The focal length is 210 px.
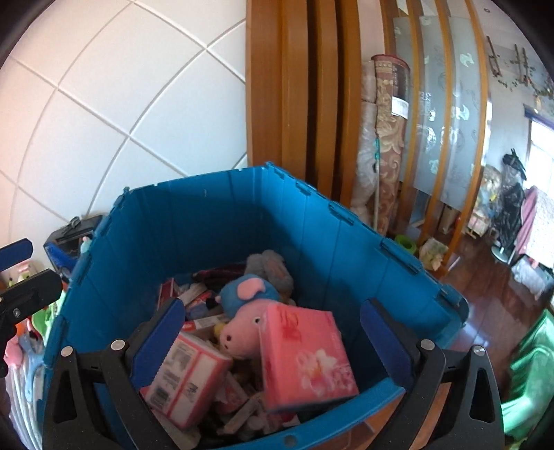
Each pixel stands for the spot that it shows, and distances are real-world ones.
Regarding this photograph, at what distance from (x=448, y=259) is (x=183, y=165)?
1.37 m

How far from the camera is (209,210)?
0.56m

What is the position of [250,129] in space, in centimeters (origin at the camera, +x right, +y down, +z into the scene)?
(-7.6, -36.3, 66.0)

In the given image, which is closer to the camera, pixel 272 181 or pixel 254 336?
pixel 254 336

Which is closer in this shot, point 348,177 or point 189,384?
point 189,384

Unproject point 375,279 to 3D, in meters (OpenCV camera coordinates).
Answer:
(0.133, 0.056, 0.249)

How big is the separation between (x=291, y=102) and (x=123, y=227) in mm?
627

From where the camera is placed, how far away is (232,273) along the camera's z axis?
1.785ft

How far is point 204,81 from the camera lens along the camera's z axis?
22.90 inches

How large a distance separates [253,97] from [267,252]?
50.5 cm

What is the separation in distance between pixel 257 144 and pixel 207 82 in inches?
12.07

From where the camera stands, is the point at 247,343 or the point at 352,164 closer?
the point at 247,343

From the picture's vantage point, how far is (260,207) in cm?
60.4

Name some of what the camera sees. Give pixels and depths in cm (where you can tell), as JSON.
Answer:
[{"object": "rolled patterned carpet", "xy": [388, 138], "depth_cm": 85.0}, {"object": "green plastic chair", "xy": [530, 374]}, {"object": "crate stand brown wooden posts", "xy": [294, 104], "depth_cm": 63.0}, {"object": "dark wooden floor", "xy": [492, 287]}]

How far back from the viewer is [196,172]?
0.75m

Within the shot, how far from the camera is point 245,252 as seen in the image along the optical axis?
2.112ft

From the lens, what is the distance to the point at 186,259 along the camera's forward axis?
23.08 inches

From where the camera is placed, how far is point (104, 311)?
0.21 metres
